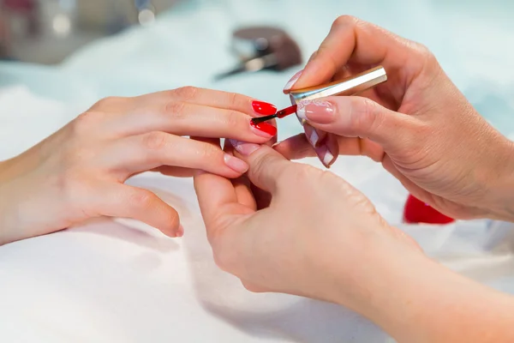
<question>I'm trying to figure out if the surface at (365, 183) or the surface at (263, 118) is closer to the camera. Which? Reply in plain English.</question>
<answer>The surface at (263, 118) is closest.</answer>
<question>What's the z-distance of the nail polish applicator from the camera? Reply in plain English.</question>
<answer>That's 40.2 centimetres.</answer>
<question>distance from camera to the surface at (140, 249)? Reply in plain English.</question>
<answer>Estimated at 40.2 centimetres.</answer>
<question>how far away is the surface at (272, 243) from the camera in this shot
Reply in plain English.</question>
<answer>It's 35.5 centimetres away.</answer>
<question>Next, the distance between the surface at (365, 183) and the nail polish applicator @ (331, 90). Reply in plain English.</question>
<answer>12.3 centimetres</answer>
